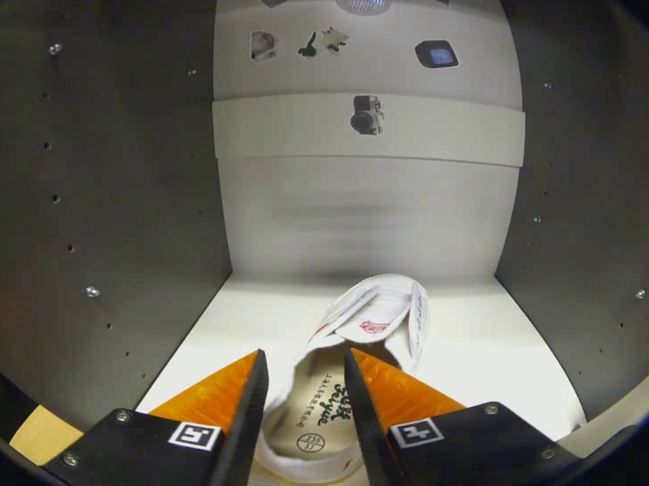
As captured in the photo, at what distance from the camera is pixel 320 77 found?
0.825 feet

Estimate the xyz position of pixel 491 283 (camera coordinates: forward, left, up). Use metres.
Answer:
(0.321, -0.212, -0.060)

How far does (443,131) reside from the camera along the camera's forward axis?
26.2 centimetres

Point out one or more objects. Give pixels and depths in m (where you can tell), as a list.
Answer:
- white shoe (375, 316)
- pale crossbar (441, 130): 0.262 m

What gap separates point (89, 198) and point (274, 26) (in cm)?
27.3

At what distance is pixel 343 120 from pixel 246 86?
0.114 metres

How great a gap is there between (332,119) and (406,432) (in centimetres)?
29.1

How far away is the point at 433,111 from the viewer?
254mm

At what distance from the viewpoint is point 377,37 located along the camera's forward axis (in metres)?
0.225

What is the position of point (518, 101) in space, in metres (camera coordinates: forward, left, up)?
(0.231, -0.219, 0.177)

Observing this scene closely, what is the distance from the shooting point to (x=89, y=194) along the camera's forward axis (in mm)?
129

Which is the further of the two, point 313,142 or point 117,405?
point 313,142

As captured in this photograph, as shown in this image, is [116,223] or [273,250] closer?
[116,223]

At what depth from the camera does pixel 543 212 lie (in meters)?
0.228

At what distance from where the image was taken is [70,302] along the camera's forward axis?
0.113 meters

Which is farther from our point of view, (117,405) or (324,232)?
(324,232)

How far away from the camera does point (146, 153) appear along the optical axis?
17.9cm

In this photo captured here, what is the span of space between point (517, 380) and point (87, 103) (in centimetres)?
38.7
